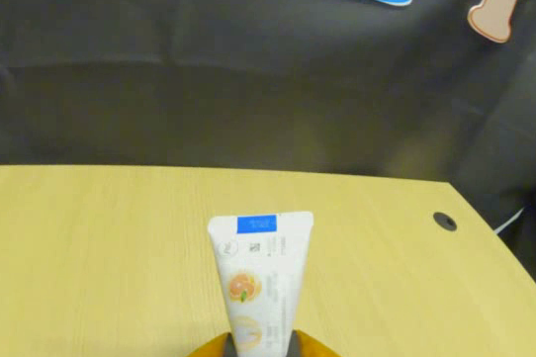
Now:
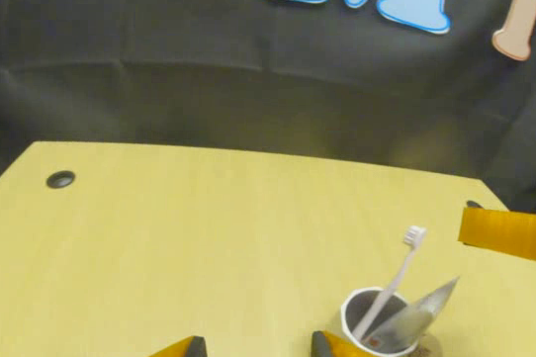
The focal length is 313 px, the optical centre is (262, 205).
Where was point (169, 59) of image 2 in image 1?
[57, 59]
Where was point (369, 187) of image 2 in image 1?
[304, 208]
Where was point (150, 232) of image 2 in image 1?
[10, 294]
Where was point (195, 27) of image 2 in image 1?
[85, 16]
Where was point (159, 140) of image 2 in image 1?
[54, 157]
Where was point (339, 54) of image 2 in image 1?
[266, 36]
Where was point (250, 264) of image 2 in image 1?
[117, 344]
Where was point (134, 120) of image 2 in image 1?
[26, 134]
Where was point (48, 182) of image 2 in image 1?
out of view
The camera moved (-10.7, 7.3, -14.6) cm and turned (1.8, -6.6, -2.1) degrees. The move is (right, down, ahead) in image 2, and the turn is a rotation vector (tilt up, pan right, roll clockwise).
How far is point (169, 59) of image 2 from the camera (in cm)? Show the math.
Match in image 1: (57, 59)
Lens distortion: too large to triangulate
Depth by eye ≈ 63.4 cm
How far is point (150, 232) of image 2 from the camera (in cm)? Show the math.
Match in image 1: (10, 294)
Lens distortion: too large to triangulate
Depth by eye ≈ 44.5 cm
